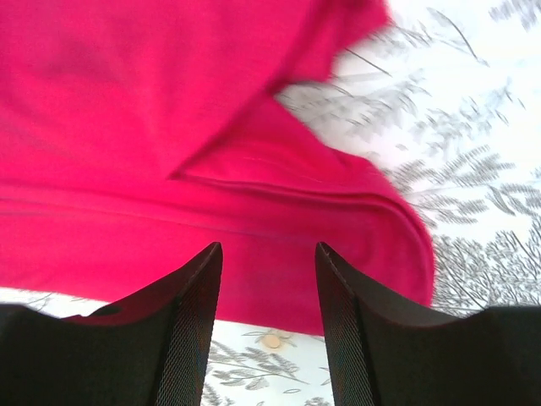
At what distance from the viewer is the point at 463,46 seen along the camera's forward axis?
13.9 cm

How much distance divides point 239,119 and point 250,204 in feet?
0.145

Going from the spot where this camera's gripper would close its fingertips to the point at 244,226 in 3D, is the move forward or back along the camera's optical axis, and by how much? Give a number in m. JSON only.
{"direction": "forward", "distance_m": 0.031}

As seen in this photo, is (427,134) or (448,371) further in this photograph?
(427,134)

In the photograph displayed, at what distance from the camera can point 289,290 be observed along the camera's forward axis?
0.612ft

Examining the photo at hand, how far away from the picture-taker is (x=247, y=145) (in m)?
0.163

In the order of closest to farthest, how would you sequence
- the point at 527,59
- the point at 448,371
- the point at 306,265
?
the point at 448,371
the point at 527,59
the point at 306,265

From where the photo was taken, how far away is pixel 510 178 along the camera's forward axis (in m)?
0.149

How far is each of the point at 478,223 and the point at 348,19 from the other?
0.111 m

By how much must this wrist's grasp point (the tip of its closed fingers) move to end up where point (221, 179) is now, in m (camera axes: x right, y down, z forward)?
(-0.024, -0.033, 0.018)

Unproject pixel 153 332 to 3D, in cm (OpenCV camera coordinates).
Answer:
(-2.3, 2.4, 6.4)

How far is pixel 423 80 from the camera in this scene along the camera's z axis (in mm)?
146

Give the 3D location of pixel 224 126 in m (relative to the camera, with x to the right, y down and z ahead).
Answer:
(-0.022, -0.038, 0.156)

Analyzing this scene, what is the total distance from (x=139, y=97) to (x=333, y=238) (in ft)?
0.396

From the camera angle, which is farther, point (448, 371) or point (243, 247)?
point (243, 247)

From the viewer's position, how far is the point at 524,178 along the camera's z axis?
0.147 metres

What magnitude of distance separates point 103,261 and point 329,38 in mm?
180

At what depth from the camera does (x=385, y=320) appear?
0.064 metres

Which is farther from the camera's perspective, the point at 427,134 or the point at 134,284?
the point at 134,284

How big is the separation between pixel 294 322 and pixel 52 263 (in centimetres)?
16.0

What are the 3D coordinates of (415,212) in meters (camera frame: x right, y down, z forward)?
(0.070, 0.003, 0.160)

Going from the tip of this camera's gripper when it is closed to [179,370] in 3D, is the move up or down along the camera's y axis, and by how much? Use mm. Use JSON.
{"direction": "down", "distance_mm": 21}

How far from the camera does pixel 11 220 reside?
0.697 ft

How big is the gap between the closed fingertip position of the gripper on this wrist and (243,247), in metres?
0.039

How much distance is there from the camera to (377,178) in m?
0.157

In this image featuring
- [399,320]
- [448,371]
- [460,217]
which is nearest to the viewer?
[448,371]
